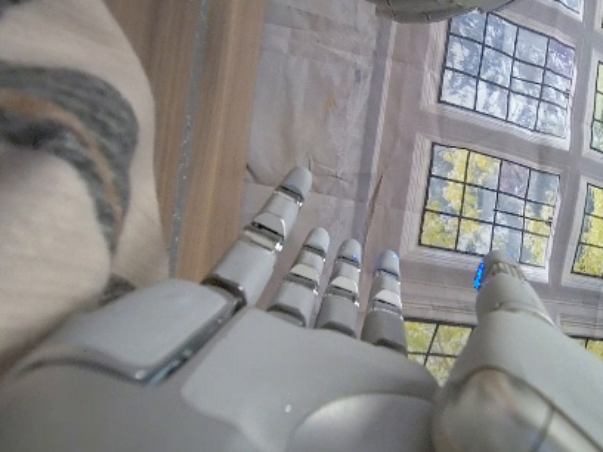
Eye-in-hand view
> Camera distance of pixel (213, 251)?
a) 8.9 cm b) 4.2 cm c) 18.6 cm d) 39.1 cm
d) 39.1 cm
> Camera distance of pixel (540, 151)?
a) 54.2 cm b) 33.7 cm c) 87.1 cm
a) 54.2 cm
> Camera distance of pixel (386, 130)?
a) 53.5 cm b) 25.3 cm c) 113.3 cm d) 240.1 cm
a) 53.5 cm
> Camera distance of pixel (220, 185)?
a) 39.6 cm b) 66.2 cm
a) 39.6 cm
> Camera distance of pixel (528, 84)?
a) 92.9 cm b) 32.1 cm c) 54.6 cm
c) 54.6 cm
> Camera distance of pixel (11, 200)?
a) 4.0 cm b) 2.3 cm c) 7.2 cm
c) 7.2 cm
